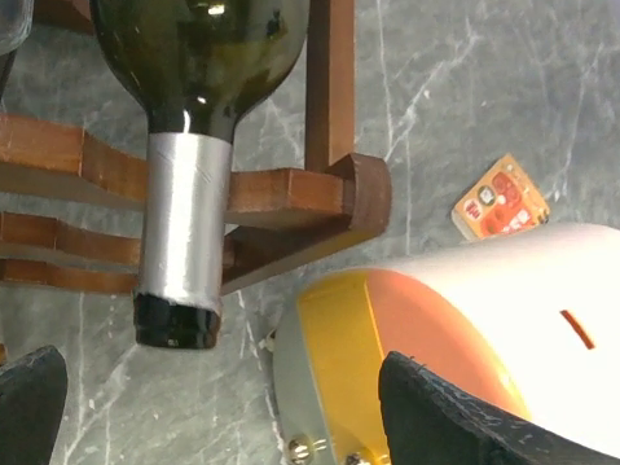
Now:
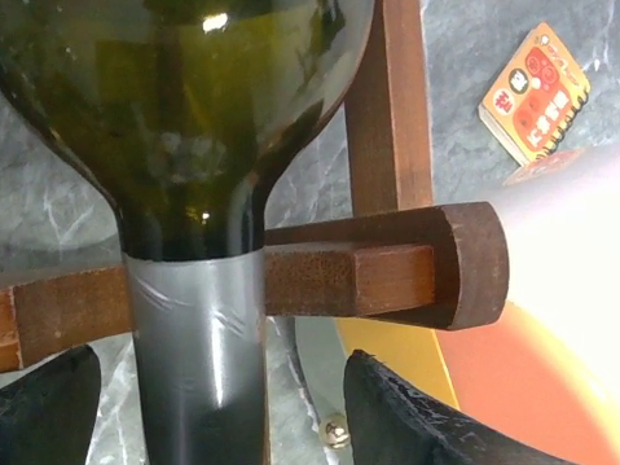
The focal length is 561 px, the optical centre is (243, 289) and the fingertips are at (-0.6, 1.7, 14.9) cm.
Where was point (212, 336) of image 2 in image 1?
[191, 178]
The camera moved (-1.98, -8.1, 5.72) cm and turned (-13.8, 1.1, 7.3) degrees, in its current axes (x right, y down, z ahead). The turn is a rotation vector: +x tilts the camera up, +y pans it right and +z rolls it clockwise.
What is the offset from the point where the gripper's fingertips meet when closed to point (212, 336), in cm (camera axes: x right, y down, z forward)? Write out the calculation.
Same point in image 1: (191, 178)
Lens distortion: small
Corrected for the turn = (191, 178) rotated by (13.8, -1.1, -7.3) degrees = (152, 37)
Parallax in y = 37 - 336 = -299 px
Pixels from centre = 37 - 289 = -252 px
Depth = (focal length · move down - pixels from centre · move ahead) / parallax = (561 · (-8.1) - (-252) · 5.72) / (-299) = (-4544.1 - (-1441.44)) / (-299) = -3102.66 / (-299) = 10.4 cm
Right of the camera = (x - centre x) · depth / focal length = (212 - 243) · 10.4 / 561 = -0.6 cm
Down from the camera = (y - centre y) · depth / focal length = (336 - 289) · 10.4 / 561 = 0.9 cm
From the fingertips = (right, down, depth) - fingertips = (-0.6, 0.9, 10.4) - (-0.6, 1.7, 14.9) = (0.0, -0.8, -4.5) cm
Between the fingers? no
